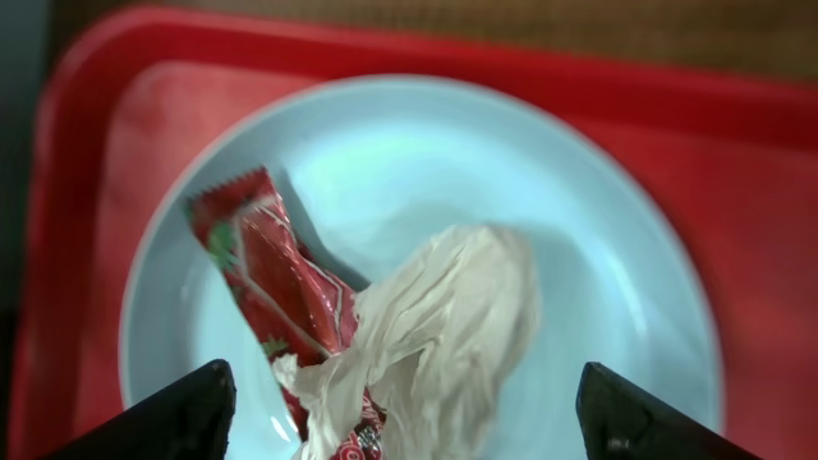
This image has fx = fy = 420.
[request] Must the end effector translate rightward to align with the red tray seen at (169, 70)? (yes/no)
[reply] No.
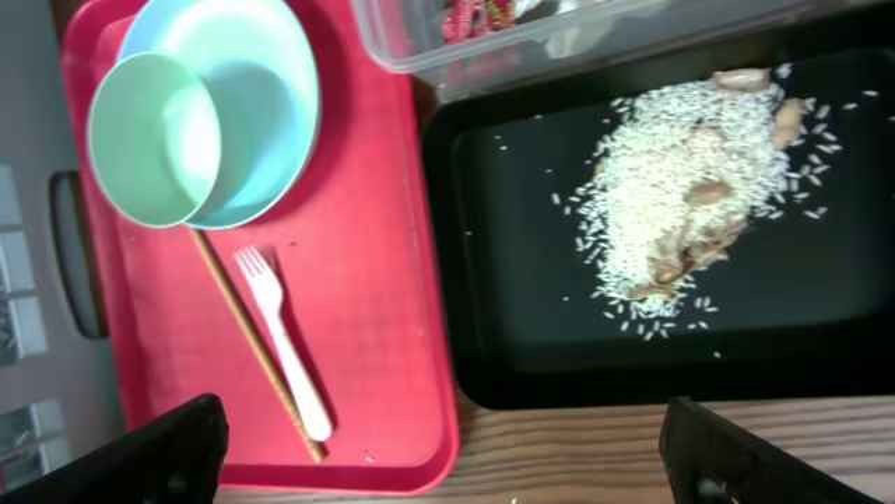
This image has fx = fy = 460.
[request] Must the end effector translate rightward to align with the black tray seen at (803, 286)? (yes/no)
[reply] Yes.
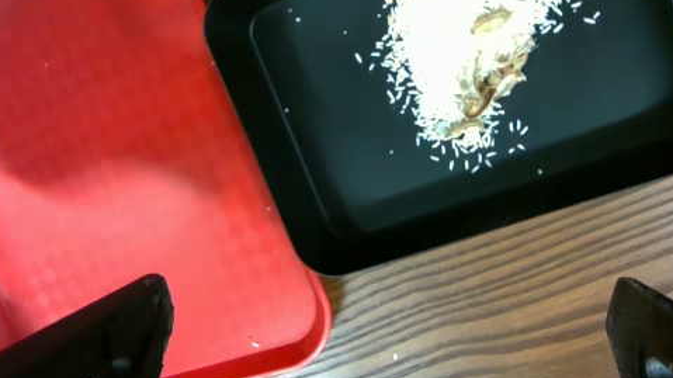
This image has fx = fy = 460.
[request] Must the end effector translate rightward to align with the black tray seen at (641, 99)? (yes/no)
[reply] Yes.
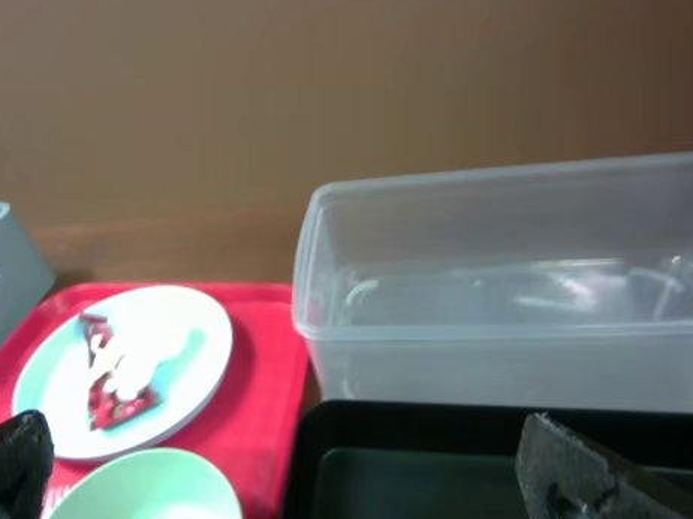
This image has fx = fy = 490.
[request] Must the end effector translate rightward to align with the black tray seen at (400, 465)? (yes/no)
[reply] Yes.
